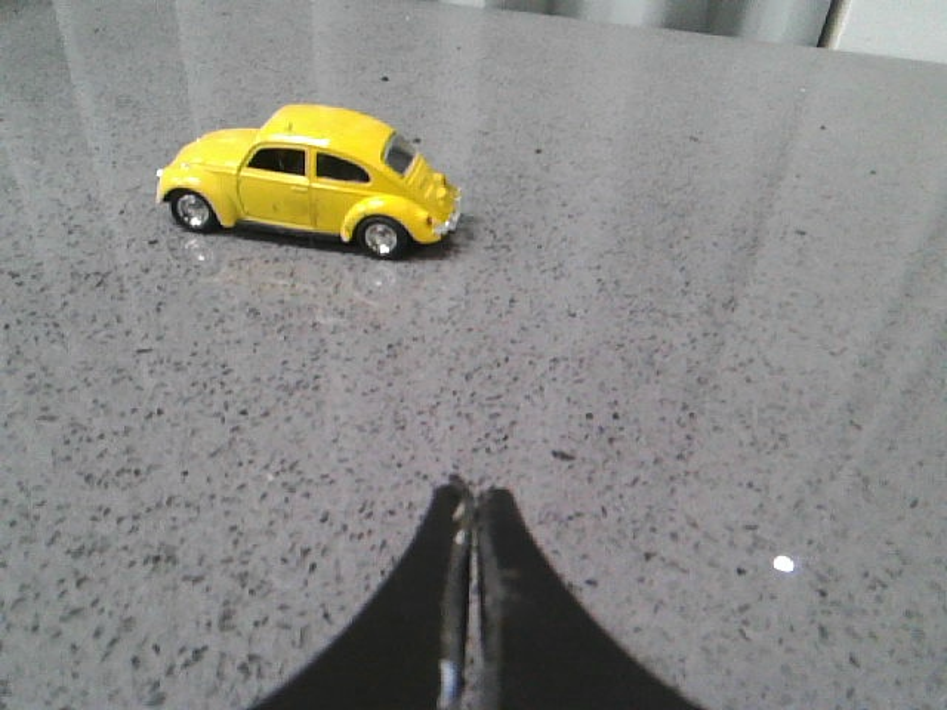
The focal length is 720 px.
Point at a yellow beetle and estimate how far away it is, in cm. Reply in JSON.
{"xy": [323, 169], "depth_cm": 25.0}
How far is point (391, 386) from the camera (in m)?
0.208
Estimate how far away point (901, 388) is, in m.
0.227
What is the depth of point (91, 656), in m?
0.139
